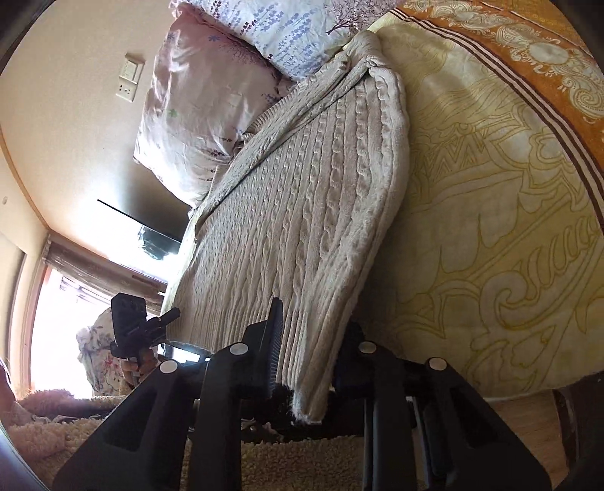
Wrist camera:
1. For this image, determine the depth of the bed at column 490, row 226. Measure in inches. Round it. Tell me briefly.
3 inches or so.
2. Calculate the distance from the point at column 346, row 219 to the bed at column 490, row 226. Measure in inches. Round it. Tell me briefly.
Somewhere around 3 inches.
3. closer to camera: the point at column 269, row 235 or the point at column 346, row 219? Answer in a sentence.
That's the point at column 346, row 219.
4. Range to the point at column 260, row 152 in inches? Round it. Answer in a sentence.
It's about 12 inches away.
